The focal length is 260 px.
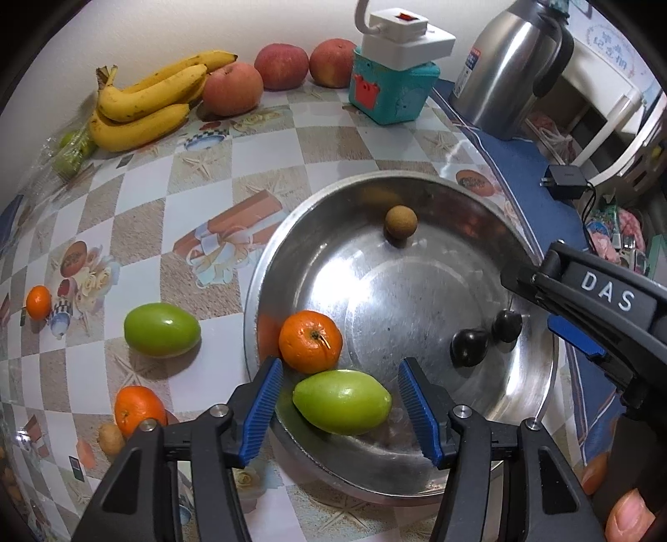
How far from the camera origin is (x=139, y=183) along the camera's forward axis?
18.4cm

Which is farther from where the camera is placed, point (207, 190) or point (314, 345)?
point (207, 190)

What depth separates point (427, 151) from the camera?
0.235 meters

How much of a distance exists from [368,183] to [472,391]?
0.560ft

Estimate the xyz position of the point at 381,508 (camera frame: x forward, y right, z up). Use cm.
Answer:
(13.0, 3.0, -14.9)

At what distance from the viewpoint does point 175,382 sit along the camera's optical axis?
5.61 inches

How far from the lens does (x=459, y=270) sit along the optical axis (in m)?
0.192

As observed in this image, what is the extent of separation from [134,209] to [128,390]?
0.166m

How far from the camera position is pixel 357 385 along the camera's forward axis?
0.415 feet

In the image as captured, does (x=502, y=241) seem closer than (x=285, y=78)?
Yes

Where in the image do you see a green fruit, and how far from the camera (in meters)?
[342, 401], 0.121 meters

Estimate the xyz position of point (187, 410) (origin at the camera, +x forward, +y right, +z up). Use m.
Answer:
(0.138, -0.101, -0.079)

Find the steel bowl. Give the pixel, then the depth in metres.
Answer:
[541,376], 0.146 metres

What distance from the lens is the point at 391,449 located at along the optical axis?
0.144 metres

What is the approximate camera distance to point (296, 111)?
0.234 m

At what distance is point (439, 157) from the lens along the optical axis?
23.5cm

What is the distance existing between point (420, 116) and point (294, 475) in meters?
0.391

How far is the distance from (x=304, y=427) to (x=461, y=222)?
0.193 meters

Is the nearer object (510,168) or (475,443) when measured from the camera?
(475,443)
